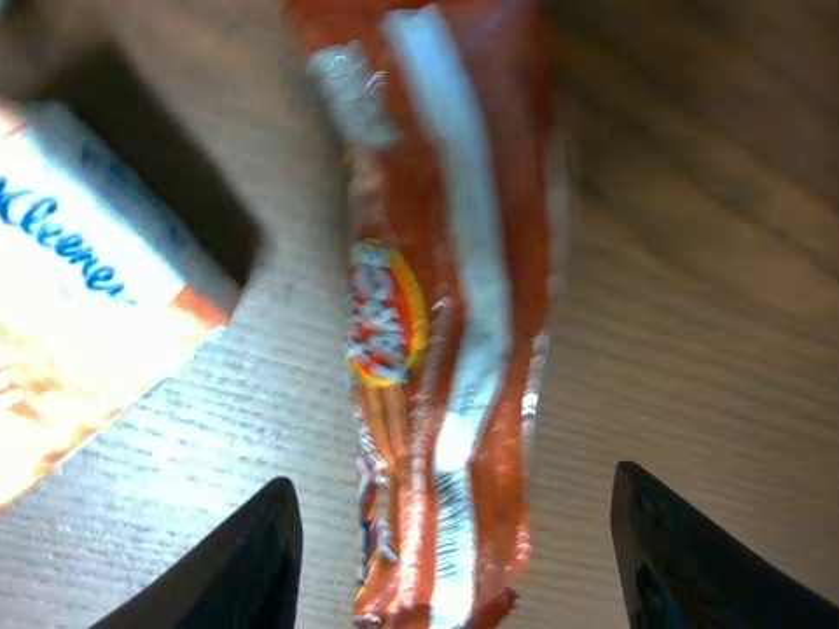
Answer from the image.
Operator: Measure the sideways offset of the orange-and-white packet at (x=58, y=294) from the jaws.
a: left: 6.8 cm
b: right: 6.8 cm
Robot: a
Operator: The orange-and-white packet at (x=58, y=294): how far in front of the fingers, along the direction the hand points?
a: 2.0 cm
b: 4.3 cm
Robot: a
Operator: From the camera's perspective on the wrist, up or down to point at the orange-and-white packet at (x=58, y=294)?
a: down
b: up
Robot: b
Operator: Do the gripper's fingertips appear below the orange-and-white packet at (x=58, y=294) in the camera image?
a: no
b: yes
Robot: b
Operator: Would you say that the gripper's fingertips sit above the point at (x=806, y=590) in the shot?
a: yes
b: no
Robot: a
